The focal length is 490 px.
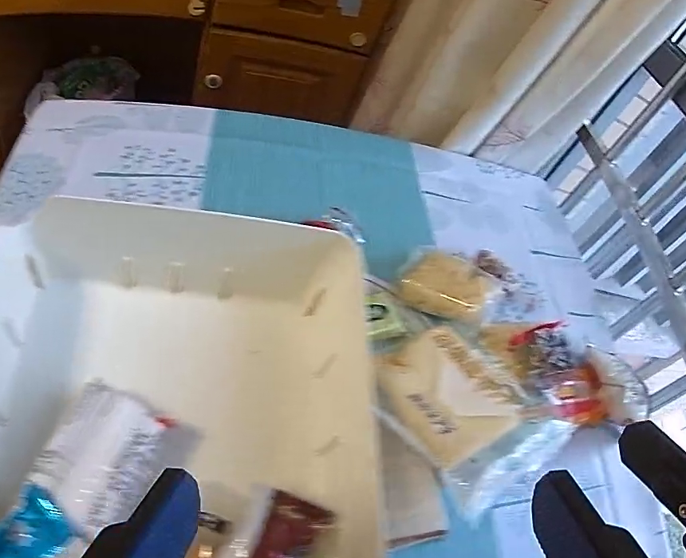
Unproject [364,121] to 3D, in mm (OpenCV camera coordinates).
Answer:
(40, -317, 955)

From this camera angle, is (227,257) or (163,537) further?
(227,257)

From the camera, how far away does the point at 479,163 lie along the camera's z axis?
609 mm

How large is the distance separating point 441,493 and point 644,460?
22.4 cm

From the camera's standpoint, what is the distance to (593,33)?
1.390 feet

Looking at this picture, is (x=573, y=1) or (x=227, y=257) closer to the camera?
(x=227, y=257)

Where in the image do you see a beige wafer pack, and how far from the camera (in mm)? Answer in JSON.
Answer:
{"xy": [460, 405], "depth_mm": 328}

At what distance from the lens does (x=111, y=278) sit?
344mm

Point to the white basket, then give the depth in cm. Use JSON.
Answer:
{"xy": [205, 221], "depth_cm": 31.4}

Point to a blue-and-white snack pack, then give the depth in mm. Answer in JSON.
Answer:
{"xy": [85, 468], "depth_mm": 235}

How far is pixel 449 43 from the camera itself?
0.528 metres

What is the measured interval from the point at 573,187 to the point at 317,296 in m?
0.546

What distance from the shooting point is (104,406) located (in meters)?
0.263

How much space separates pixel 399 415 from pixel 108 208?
0.240 meters

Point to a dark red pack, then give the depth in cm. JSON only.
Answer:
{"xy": [277, 548], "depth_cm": 24.0}

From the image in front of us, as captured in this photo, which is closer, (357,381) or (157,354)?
(357,381)

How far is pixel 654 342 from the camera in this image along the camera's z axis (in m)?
0.542

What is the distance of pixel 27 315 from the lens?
1.016 ft

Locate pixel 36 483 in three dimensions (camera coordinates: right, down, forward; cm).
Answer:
(-17.6, 10.8, 22.1)

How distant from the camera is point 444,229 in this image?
50.9cm

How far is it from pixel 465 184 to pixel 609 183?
9.78 inches
